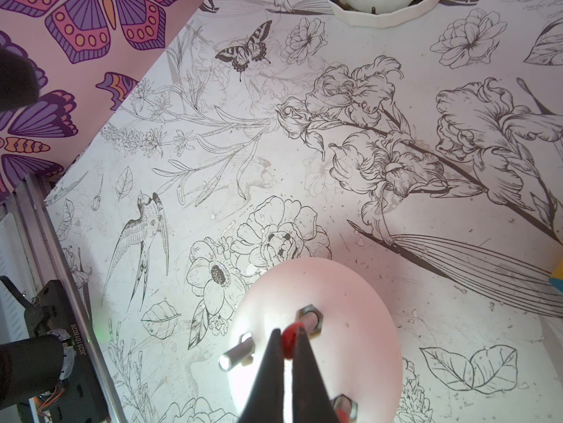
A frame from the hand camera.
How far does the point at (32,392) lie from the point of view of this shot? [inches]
Around 11.2 in
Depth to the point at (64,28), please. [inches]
Around 13.6 in
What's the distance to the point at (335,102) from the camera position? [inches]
Around 10.5 in
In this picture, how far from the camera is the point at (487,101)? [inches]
Around 8.5 in
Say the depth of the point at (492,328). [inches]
Around 7.3 in
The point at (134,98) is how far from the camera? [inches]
Around 15.1 in
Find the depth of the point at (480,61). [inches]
Around 8.8 in
